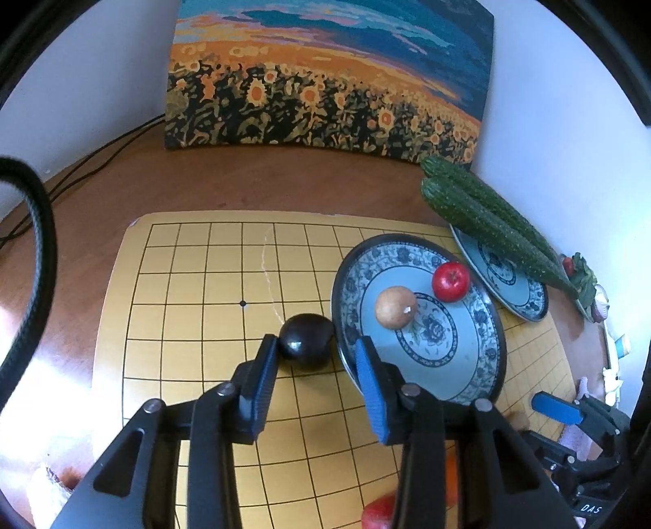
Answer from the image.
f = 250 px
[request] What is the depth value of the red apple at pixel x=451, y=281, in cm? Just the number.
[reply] 15.1
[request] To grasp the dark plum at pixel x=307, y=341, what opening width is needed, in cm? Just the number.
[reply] 2.6
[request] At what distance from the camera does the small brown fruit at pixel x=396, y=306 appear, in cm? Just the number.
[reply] 13.1
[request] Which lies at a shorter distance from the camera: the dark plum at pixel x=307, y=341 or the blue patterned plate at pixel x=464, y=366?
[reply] dark plum
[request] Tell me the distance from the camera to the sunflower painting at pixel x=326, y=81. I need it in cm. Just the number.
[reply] 22.7
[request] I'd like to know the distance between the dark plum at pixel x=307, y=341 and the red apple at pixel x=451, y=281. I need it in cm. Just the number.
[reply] 10.7
